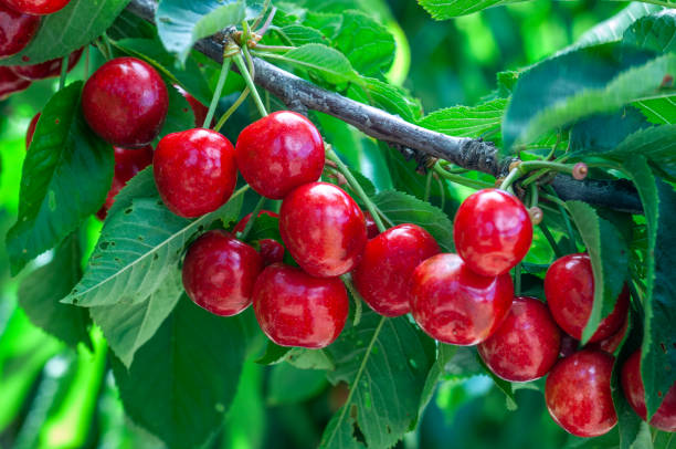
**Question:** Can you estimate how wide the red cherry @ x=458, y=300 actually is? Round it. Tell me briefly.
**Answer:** Somewhere near 2 cm.

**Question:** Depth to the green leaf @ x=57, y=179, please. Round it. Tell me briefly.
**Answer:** Roughly 29 cm.

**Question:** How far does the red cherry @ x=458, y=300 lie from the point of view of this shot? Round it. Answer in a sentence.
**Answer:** It's 25 cm away.

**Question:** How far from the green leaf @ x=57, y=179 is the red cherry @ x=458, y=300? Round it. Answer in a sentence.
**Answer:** The distance is about 12 cm.

